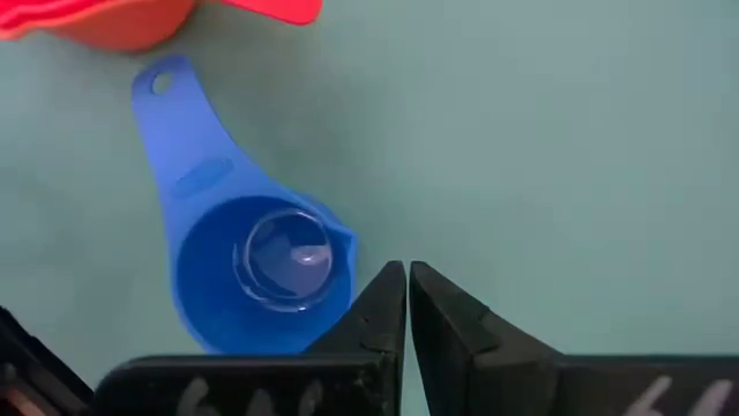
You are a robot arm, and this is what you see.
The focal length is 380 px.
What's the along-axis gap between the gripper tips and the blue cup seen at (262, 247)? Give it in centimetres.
approximately 6.9 cm
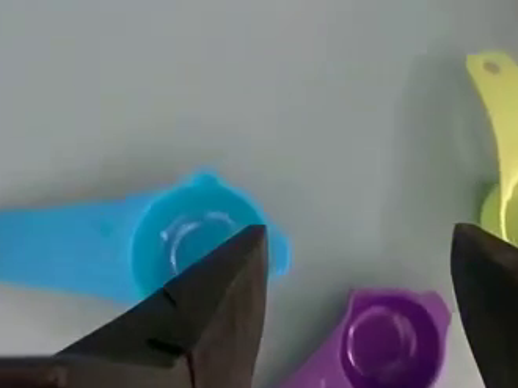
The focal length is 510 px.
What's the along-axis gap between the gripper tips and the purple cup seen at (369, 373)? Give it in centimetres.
approximately 9.9 cm
